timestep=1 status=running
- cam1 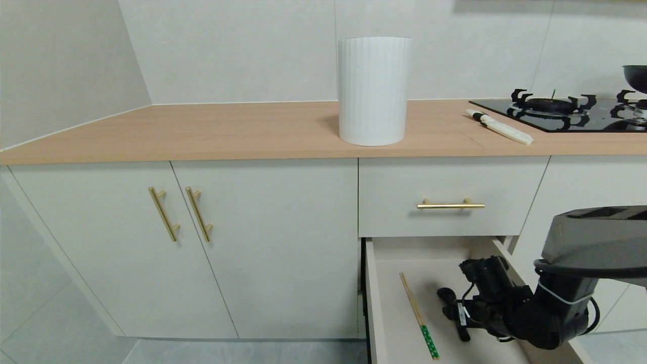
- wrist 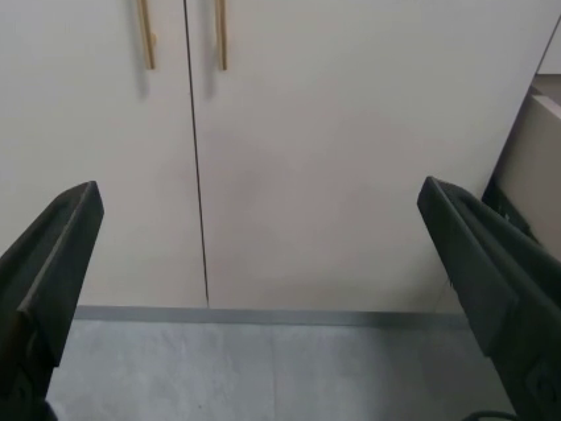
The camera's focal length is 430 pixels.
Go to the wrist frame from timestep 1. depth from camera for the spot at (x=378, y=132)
around 576 millimeters
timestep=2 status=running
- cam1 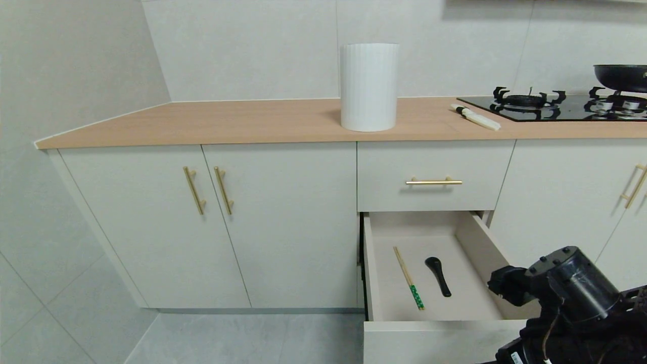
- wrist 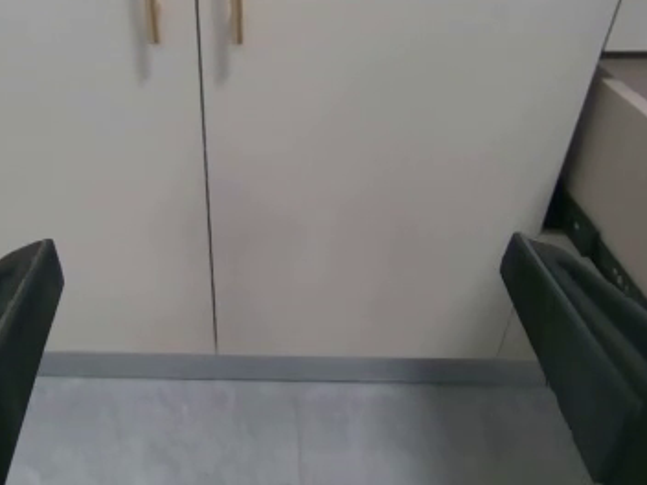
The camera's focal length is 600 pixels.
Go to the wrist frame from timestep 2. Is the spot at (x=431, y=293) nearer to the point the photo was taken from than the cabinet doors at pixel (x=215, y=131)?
no
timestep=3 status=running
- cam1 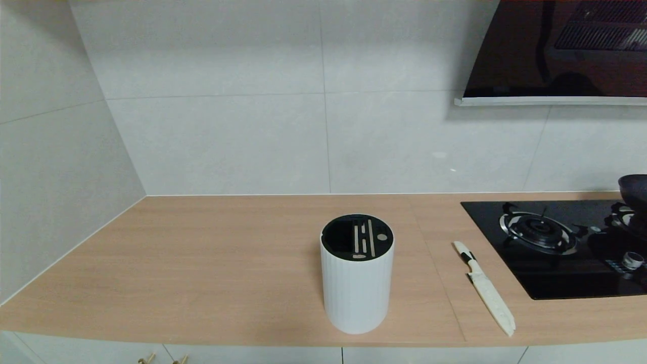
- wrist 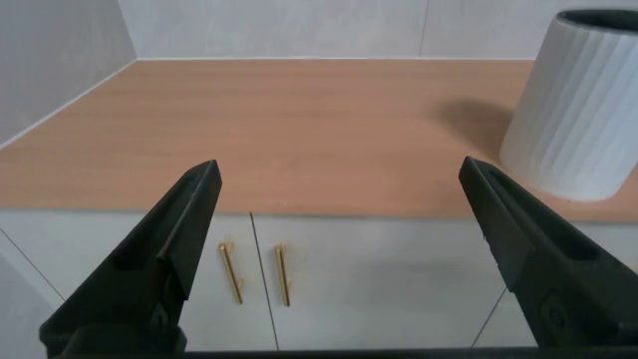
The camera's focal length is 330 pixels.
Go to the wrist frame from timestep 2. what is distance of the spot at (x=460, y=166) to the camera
around 723 millimeters
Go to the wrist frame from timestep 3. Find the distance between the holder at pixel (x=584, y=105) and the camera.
around 356 millimeters
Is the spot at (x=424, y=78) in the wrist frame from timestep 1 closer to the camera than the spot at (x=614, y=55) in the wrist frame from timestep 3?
no
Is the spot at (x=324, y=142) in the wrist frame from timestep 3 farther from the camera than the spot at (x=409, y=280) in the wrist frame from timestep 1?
no
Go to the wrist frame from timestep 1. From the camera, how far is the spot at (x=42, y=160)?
around 571 millimeters
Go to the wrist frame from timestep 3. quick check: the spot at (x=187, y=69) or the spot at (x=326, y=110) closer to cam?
the spot at (x=326, y=110)
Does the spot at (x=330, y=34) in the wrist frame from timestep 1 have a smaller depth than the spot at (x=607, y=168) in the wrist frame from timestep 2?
yes
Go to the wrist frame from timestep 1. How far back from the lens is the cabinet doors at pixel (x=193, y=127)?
around 557 millimeters
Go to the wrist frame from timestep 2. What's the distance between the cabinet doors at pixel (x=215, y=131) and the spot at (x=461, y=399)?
around 609 millimeters
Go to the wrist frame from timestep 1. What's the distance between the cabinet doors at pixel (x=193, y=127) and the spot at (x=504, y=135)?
around 401 millimeters
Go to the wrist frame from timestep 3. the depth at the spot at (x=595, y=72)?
around 337 millimeters
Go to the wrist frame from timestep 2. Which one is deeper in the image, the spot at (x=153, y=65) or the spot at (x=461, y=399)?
the spot at (x=461, y=399)
